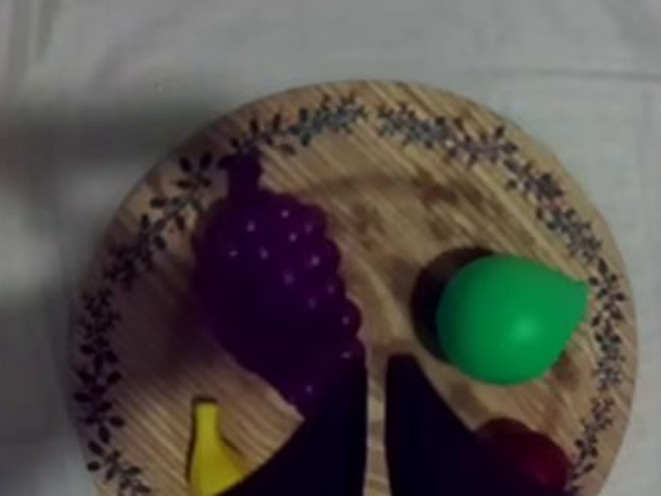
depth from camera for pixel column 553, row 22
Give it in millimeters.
approximately 338 mm
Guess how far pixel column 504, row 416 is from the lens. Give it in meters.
approximately 0.329 m
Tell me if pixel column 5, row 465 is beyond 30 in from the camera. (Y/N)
N
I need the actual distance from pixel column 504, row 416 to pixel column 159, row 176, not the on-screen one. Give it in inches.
approximately 9.2 in
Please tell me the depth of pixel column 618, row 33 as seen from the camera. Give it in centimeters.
approximately 34.7 cm
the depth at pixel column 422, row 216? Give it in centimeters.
approximately 32.2 cm
